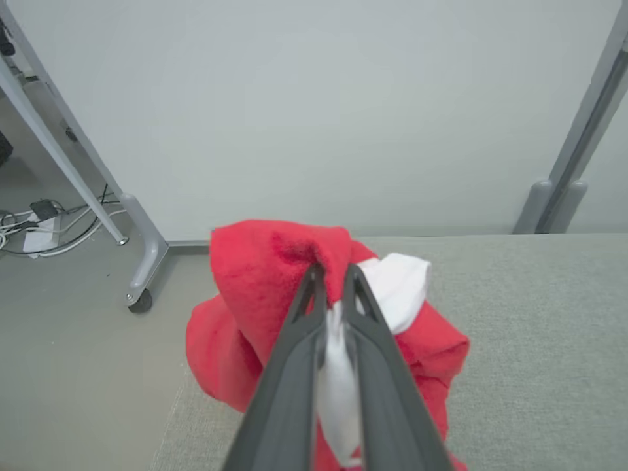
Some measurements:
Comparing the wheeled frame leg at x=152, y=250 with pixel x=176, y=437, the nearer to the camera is pixel x=176, y=437.
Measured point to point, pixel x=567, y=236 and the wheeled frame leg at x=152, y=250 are 929 mm apart.
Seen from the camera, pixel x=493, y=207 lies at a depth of 690 mm.
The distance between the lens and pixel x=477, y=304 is 306 mm.
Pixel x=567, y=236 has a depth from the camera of 366 mm.
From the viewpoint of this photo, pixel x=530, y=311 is 290 mm away.
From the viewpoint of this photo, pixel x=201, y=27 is 527 mm away.
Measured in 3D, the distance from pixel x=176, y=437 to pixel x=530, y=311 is 329 mm.
